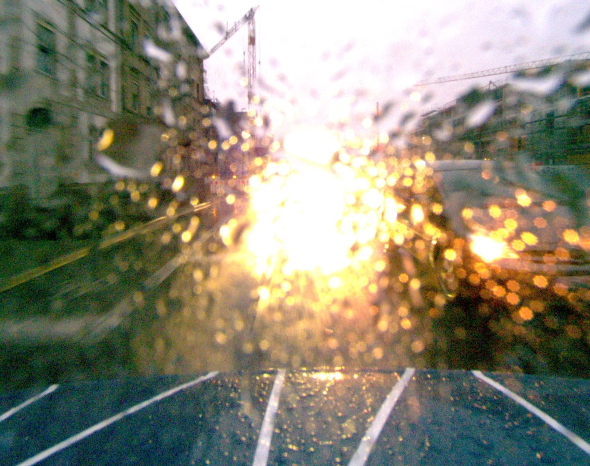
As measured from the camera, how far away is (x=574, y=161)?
63428 mm

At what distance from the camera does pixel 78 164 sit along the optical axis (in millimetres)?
16696

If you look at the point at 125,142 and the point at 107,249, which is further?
the point at 125,142

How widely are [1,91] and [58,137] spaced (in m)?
3.84

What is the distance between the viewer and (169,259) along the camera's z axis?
7.48 metres

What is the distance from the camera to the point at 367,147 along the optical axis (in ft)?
165

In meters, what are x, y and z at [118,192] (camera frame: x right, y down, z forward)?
(-9.90, -2.35, 20.80)

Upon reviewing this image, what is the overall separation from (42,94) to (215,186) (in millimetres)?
15123

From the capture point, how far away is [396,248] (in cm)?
637

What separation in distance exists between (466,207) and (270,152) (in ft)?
164

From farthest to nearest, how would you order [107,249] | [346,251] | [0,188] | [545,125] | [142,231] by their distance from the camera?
1. [545,125]
2. [0,188]
3. [142,231]
4. [107,249]
5. [346,251]

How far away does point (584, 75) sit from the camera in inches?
2281

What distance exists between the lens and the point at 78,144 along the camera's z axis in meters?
16.6

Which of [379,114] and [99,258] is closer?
[99,258]

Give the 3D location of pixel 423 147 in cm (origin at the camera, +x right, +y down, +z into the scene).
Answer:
(1043, -711, 3043)

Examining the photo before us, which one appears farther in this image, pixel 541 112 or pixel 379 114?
pixel 541 112

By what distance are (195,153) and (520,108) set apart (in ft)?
227

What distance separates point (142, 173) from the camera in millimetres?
23866

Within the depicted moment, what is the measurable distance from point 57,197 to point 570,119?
74.7m

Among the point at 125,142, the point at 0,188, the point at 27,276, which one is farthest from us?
the point at 125,142

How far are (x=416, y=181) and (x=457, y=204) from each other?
3.13 ft

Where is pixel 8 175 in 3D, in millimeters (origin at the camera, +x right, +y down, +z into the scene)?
(-9944, -2035, 12655)

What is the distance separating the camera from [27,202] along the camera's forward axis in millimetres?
13443
